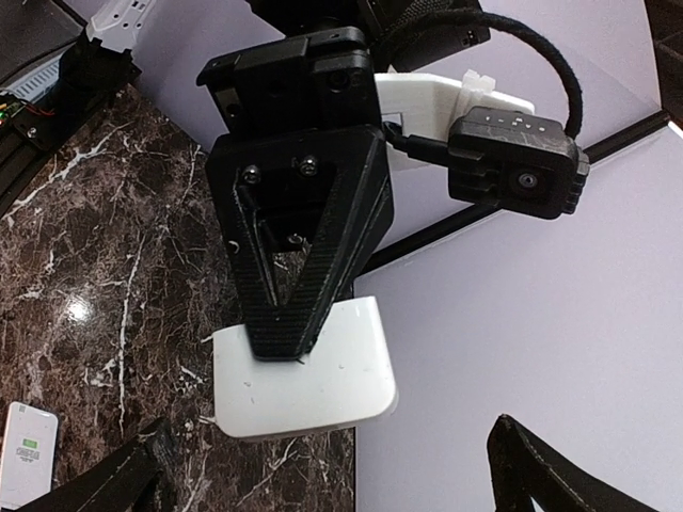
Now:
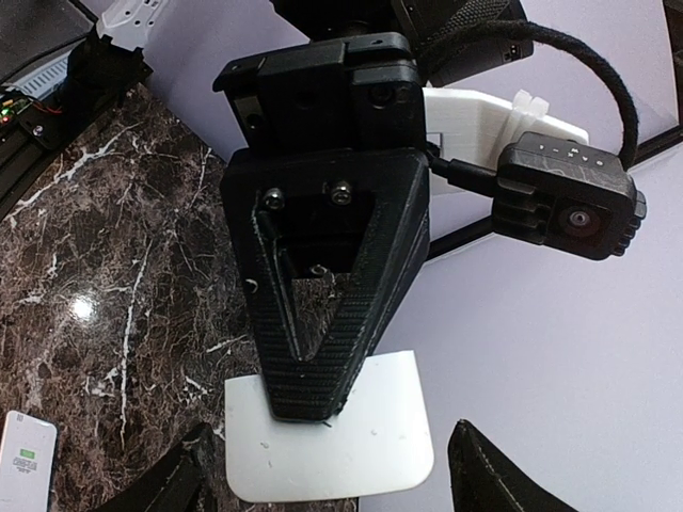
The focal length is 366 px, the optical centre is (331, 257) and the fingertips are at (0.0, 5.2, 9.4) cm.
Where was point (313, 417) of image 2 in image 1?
[287, 353]
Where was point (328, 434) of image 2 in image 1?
[301, 370]
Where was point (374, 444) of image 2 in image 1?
[341, 376]
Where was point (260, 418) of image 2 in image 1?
[244, 361]
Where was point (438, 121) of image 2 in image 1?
[396, 102]
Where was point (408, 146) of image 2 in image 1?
[364, 123]
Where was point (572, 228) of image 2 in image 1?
[523, 190]
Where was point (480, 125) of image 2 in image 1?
[435, 103]
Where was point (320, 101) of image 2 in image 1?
[289, 93]
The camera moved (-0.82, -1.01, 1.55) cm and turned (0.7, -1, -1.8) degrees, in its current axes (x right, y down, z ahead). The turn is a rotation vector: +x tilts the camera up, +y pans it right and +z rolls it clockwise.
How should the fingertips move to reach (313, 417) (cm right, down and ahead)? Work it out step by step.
Same point in image 1: (287, 353)
Lens distortion: too large to triangulate
Depth: about 8.2 cm
Right of the camera: about -0.4 cm
Down from the camera: about 3.9 cm
From the fingertips = (right, down, depth) - fingertips = (-0.4, 3.9, 8.2) - (0.0, 5.2, 9.4) = (-0.4, -1.3, -1.2) cm
Between the fingers? maybe
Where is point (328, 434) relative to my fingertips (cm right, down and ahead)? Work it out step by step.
Same point in image 1: (301, 370)
Lens distortion: too large to triangulate
Depth: about 8.3 cm
Right of the camera: about -0.1 cm
Down from the camera: about 4.4 cm
From the fingertips = (right, down, depth) - fingertips = (-0.1, 4.4, 8.3) - (0.0, 5.2, 9.4) = (-0.1, -0.8, -1.1) cm
Between the fingers? maybe
